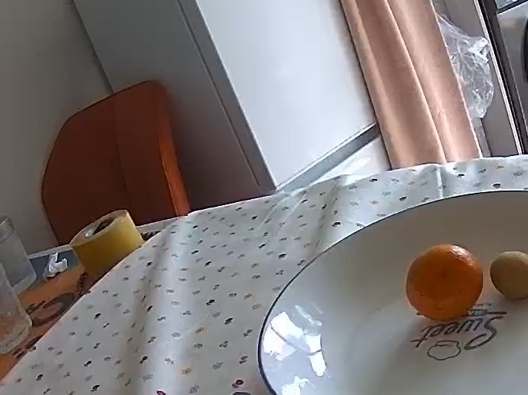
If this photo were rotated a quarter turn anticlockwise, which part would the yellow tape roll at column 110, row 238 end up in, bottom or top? Bottom
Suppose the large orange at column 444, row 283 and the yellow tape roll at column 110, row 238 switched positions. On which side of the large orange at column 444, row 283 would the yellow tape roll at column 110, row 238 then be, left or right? Right
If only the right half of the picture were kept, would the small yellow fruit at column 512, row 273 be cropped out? No
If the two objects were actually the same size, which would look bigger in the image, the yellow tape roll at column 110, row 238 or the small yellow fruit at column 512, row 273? The small yellow fruit
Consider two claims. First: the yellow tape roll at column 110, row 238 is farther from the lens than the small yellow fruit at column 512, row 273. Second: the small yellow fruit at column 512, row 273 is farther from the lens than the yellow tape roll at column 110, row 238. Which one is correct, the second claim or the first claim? The first claim
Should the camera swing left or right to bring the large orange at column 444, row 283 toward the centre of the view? Right
